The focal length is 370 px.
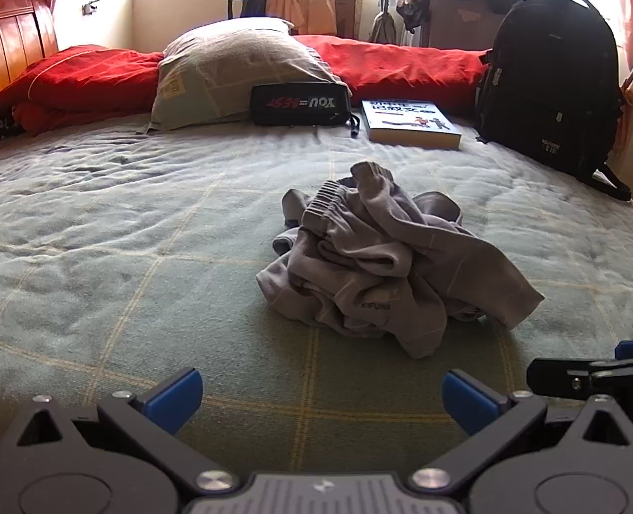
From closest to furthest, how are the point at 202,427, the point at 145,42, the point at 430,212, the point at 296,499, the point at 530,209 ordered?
the point at 296,499, the point at 202,427, the point at 430,212, the point at 530,209, the point at 145,42

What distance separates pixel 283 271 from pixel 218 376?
99 millimetres

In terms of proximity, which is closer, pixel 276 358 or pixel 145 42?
pixel 276 358

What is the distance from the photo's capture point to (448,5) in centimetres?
149.0

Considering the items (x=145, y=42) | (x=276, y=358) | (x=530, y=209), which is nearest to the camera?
(x=276, y=358)

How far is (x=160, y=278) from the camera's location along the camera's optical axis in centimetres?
32.0

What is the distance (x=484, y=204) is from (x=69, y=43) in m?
2.067

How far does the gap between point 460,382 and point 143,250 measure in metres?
0.336

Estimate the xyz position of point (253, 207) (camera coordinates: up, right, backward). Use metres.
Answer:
(0.059, -0.075, -0.432)

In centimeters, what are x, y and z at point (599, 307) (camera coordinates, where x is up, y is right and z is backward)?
(-5.0, 31.4, -32.0)

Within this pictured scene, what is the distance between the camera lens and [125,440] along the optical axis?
0.070 meters

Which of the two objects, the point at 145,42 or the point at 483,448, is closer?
the point at 483,448

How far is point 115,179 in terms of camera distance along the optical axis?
1.653ft

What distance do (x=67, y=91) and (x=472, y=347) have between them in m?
1.082

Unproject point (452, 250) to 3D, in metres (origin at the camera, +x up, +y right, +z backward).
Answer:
(0.005, 0.095, -0.248)

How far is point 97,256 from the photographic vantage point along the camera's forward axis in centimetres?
34.0

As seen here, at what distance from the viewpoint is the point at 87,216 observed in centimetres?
41.0

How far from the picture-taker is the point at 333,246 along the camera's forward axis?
0.897 ft

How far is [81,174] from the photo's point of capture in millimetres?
525

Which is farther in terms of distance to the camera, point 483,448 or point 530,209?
point 530,209

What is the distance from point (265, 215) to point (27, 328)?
28.5 centimetres

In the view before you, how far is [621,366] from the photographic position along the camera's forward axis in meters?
0.104

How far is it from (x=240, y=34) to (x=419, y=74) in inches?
18.85
